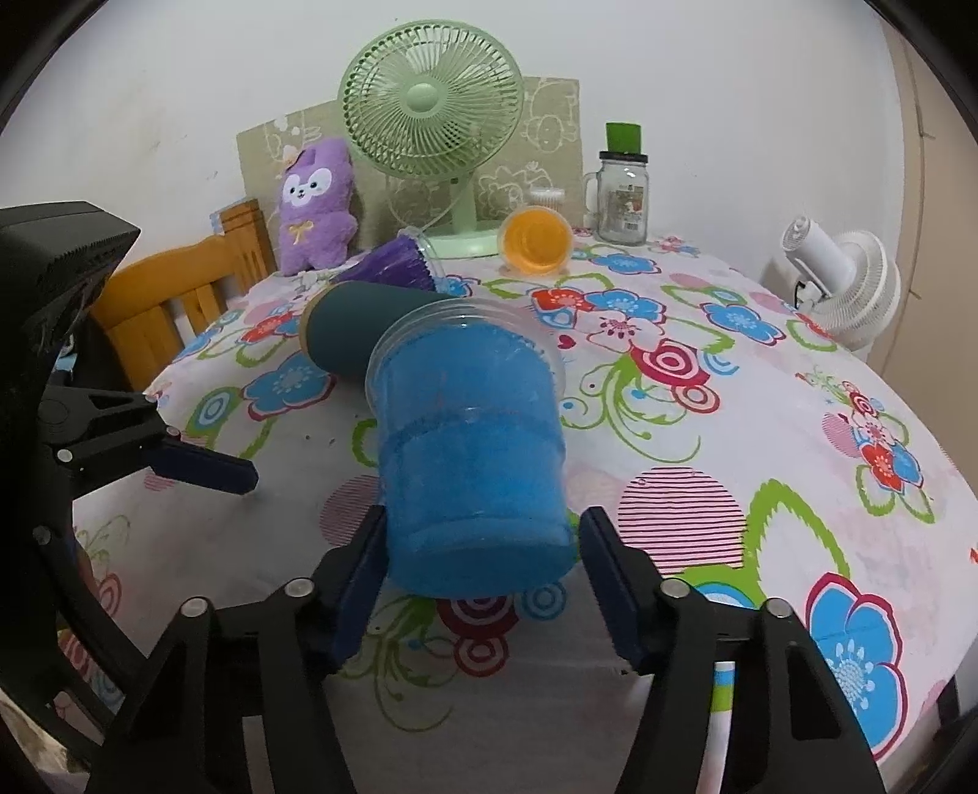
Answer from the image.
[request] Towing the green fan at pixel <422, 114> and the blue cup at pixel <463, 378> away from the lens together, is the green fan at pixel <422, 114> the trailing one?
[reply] no
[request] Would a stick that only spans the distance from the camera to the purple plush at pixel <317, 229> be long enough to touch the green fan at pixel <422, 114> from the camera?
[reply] yes
